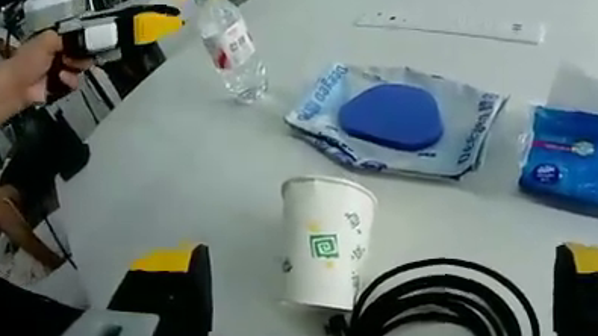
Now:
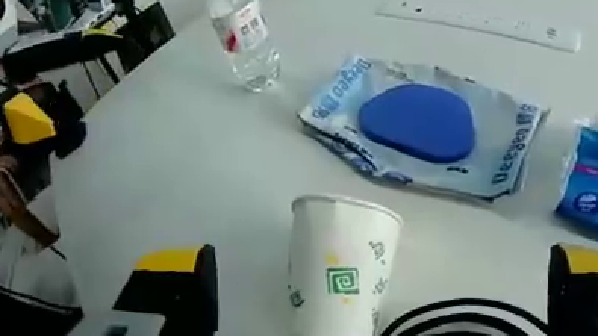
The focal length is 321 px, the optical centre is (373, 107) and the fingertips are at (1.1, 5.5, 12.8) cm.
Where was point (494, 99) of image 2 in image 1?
[459, 91]
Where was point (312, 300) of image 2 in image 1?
[298, 266]
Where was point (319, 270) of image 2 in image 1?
[303, 238]
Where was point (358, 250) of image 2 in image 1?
[336, 220]
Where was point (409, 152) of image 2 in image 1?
[384, 143]
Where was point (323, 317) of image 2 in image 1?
[308, 280]
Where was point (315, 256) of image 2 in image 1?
[299, 227]
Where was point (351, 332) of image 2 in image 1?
[335, 292]
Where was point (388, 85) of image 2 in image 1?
[364, 87]
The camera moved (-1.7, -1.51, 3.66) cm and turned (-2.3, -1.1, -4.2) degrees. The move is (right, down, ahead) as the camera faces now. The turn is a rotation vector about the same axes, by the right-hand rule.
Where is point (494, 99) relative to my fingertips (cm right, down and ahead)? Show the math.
Same point in image 1: (459, 91)
Lens distortion: too large to triangulate
Estimated depth ≈ 28.5 cm
Right of the camera ≈ 11.3 cm
Down from the camera ≈ -0.8 cm
Offset = (right, down, depth) - fingertips = (11.3, -0.8, 28.5) - (1.1, 5.5, 12.8) = (10.2, -6.3, 15.7) cm
Would the fingertips close on that exact spot? no
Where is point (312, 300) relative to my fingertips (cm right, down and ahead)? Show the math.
Same point in image 1: (298, 266)
Lens distortion: too large to triangulate
Estimated depth ≈ 14.4 cm
Right of the camera ≈ -3.2 cm
Down from the camera ≈ 10.1 cm
Offset = (right, down, depth) - fingertips = (-3.2, 10.1, 14.4) - (1.1, 5.5, 12.8) = (-4.3, 4.6, 1.6) cm
Would the fingertips close on that exact spot? no
